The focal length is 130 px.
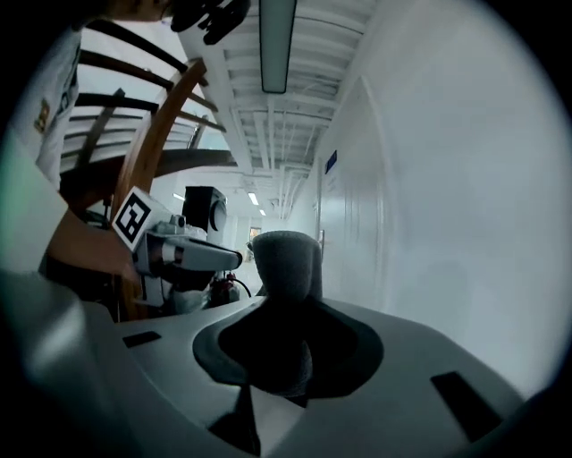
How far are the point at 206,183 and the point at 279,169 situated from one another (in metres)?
2.19

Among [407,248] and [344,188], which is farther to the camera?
[344,188]

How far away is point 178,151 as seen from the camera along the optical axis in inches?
33.61

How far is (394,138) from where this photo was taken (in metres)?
0.42

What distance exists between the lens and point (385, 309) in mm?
425

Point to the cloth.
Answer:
[287, 260]

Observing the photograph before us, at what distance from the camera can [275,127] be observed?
1674mm

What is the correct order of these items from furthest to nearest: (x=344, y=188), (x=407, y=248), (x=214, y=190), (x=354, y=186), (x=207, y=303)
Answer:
(x=214, y=190)
(x=207, y=303)
(x=344, y=188)
(x=354, y=186)
(x=407, y=248)

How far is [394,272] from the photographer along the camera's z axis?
0.42 m

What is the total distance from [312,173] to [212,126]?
1580 mm

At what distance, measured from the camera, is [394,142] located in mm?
432

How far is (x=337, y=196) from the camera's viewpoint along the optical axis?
3.490ft

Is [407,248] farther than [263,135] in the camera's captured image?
No

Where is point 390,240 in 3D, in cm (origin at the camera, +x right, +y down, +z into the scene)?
(41.4, 4.7, 47.3)

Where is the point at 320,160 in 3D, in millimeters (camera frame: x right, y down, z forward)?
(411, -884, 1609)

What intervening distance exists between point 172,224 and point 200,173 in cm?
355.9

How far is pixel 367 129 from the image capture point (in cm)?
61.3

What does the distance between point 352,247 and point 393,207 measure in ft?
1.23
